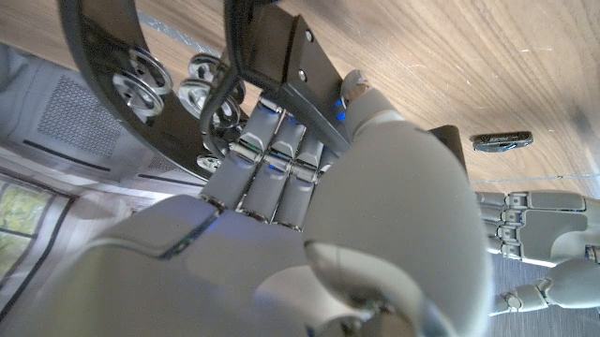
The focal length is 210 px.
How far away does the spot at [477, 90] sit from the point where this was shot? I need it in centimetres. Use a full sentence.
The spot at [477, 90] appears at a camera distance of 26.5 centimetres.

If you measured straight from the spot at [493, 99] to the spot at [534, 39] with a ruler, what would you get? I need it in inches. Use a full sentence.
The 3D distance between the spot at [493, 99] and the spot at [534, 39] comes to 3.6 inches.

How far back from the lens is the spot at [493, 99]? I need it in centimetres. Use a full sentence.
The spot at [493, 99] lies at roughly 27.6 centimetres from the camera.

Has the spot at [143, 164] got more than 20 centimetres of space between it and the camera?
yes

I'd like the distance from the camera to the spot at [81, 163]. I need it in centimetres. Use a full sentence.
The camera is separated from the spot at [81, 163] by 40.2 centimetres.

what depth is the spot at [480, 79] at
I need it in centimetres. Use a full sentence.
The range from the camera to the spot at [480, 79] is 24.7 centimetres.

